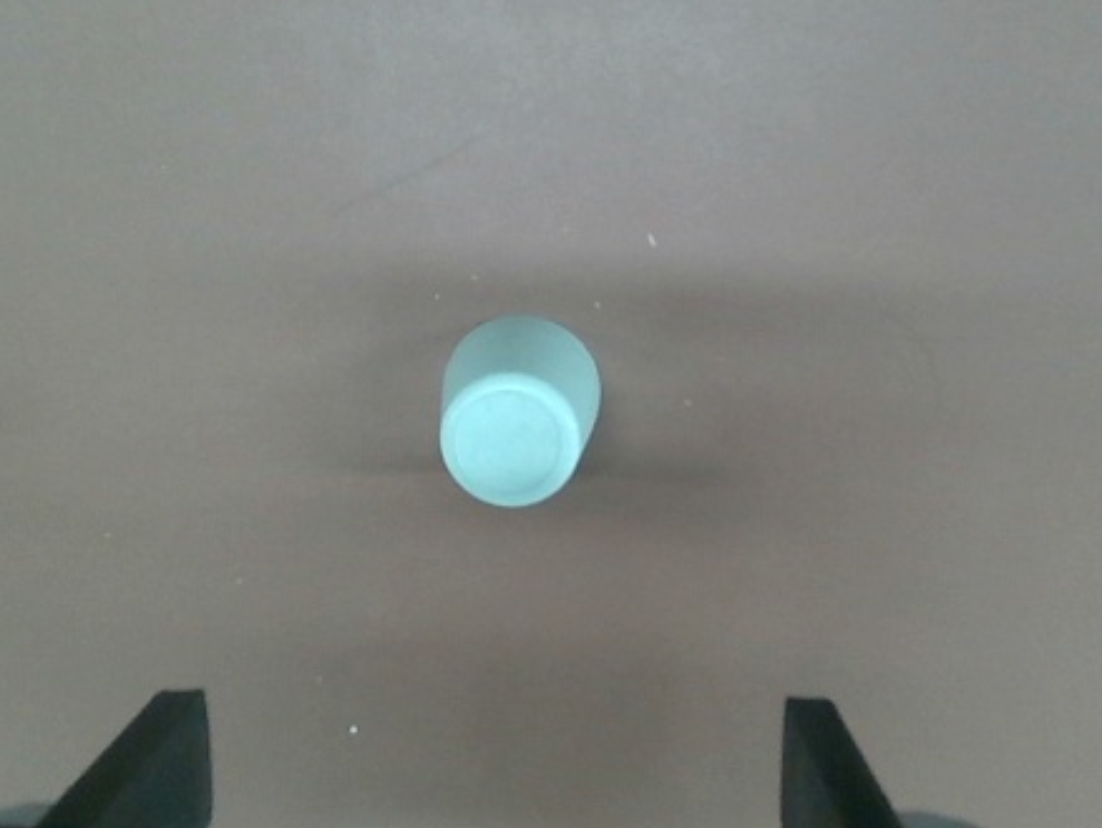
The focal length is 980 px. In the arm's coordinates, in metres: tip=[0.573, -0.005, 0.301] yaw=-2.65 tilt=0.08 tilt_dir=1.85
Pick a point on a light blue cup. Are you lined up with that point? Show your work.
Light blue cup: at (522, 393)
Spot straight below the gripper: (546, 404)
Gap right in the picture ~ -0.010 m
Gap up in the picture ~ 0.004 m
Picture right, in the arm's axes = (cos(yaw), sin(yaw)) = (cos(-2.65), sin(-2.65)) = (-0.882, -0.472)
Picture up, in the arm's axes = (-sin(yaw), cos(yaw)) = (0.472, -0.882)
Move = gap right * picture right + gap up * picture up = -0.010 * (-0.882, -0.472) + 0.004 * (0.472, -0.882) = (0.011, 0.001) m
Goal = tip + move = (0.573, -0.005) + (0.011, 0.001) = (0.584, -0.004) m
Length of the move = sqrt(0.011**2 + 0.001**2) = 0.011 m
Lined up (within 0.02 m)? 0.011 < 0.02, so yes
